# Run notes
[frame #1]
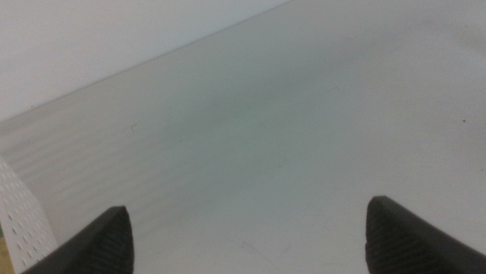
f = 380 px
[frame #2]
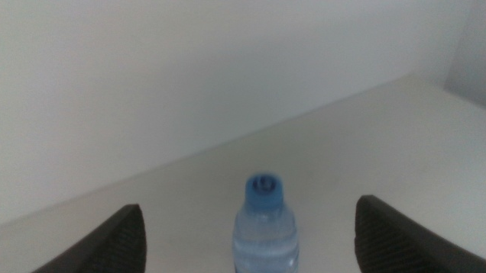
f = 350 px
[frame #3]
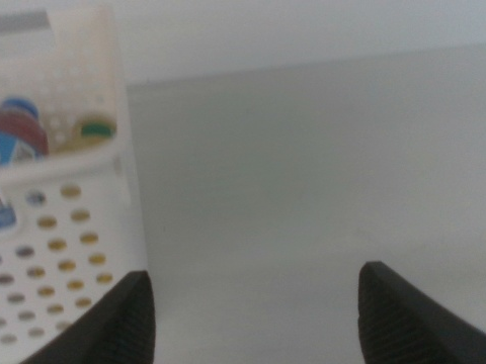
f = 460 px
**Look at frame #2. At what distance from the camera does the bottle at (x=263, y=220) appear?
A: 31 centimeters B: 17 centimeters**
A

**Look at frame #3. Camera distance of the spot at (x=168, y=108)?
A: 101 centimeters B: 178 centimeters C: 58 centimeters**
C

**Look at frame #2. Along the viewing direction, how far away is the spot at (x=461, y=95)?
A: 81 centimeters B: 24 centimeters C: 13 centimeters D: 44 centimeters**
A

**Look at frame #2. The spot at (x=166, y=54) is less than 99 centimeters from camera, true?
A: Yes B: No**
A

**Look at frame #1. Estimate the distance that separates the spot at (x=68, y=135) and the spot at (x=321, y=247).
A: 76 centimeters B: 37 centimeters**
B

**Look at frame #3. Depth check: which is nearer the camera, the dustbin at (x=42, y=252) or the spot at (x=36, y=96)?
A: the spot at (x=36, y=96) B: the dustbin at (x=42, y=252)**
B

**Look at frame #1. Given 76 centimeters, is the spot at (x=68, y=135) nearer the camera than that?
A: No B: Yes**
B

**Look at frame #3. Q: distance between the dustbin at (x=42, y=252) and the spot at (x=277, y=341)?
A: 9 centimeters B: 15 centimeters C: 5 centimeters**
B

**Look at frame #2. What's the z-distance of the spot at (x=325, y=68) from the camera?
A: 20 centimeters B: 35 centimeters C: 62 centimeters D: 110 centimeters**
C

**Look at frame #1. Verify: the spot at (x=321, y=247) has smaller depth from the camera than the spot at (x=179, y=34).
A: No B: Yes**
B

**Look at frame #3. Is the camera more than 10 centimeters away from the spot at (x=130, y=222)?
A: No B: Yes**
B

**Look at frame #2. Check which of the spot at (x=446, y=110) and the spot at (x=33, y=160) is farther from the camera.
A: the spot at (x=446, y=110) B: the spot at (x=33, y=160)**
A

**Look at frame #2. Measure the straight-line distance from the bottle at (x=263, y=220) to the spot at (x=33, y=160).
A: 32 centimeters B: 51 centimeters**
A

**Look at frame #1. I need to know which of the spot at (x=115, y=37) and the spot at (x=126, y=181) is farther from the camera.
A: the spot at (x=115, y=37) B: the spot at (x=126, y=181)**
A

